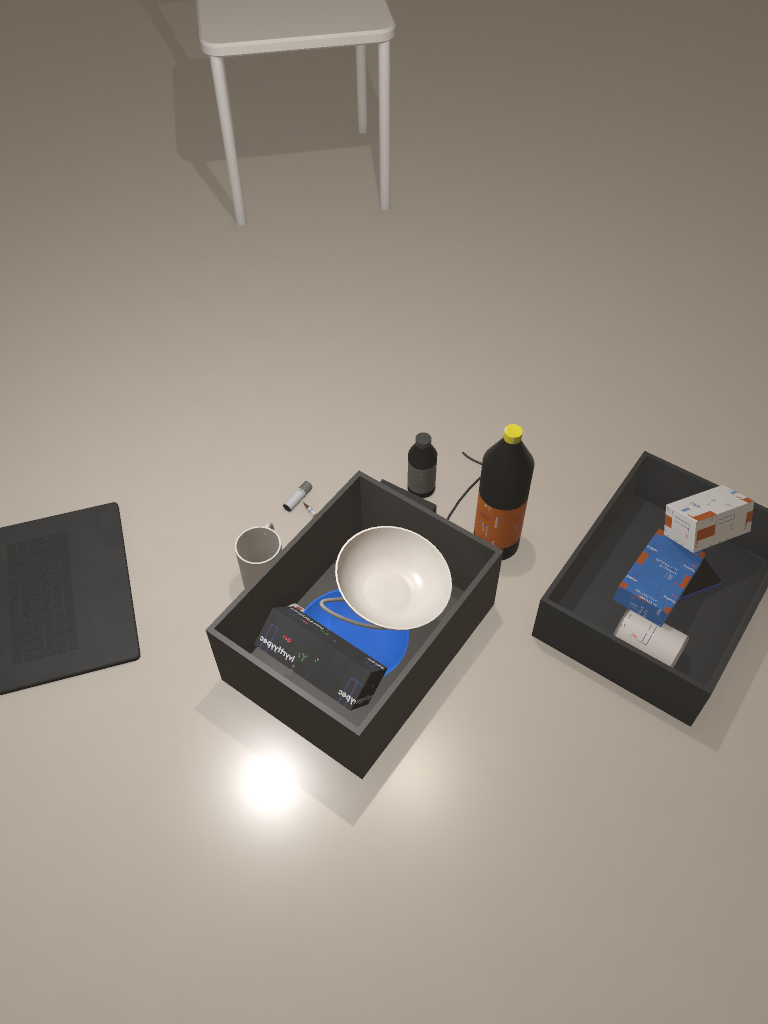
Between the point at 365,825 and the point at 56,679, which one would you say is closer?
the point at 365,825

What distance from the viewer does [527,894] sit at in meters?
1.320

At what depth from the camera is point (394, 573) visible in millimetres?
1514

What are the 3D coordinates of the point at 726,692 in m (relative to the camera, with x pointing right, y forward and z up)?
(0.579, 1.514, -0.305)

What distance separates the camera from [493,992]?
1.242m

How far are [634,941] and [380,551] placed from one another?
69.8cm

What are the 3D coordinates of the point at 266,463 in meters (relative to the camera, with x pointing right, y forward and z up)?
(-0.240, 1.829, 0.099)

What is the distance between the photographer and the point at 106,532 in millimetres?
1711

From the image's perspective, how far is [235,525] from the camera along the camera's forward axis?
1.734m

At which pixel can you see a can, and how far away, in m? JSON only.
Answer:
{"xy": [652, 637], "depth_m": 1.495}

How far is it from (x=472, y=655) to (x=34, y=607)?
78.8cm

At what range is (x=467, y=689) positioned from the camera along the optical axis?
4.988 feet

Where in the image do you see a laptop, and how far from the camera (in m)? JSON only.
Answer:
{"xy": [64, 598], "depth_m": 1.621}

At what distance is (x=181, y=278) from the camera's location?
2.193 metres

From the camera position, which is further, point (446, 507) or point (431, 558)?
point (446, 507)

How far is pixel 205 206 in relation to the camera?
2.374 metres

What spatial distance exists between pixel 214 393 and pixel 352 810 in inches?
38.07

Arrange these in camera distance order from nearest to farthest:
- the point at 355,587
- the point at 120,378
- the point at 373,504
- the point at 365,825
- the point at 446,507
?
the point at 365,825
the point at 355,587
the point at 373,504
the point at 446,507
the point at 120,378

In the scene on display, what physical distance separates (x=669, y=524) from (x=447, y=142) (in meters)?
1.492
